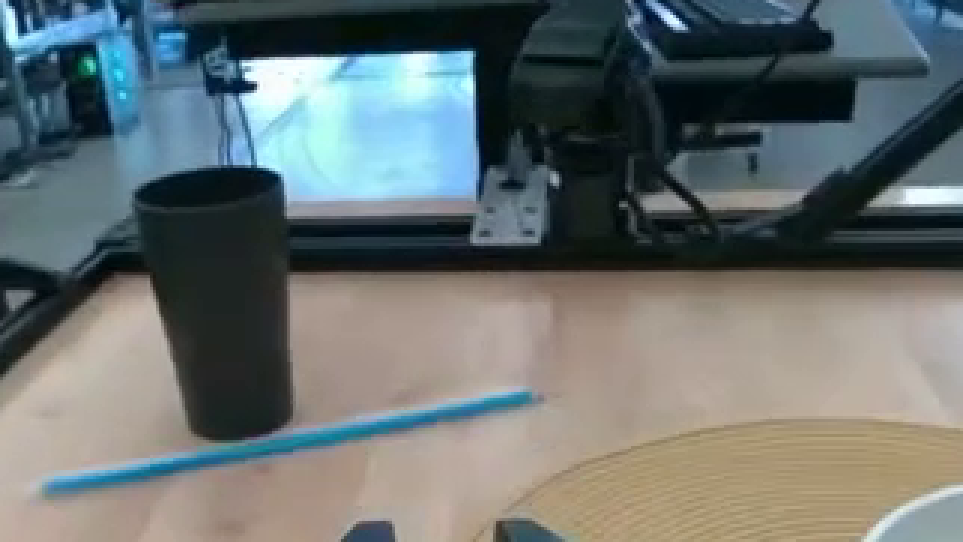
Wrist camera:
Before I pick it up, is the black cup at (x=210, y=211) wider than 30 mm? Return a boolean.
true
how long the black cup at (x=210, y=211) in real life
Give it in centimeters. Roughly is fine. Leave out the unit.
14
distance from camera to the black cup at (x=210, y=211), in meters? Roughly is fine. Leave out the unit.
0.45
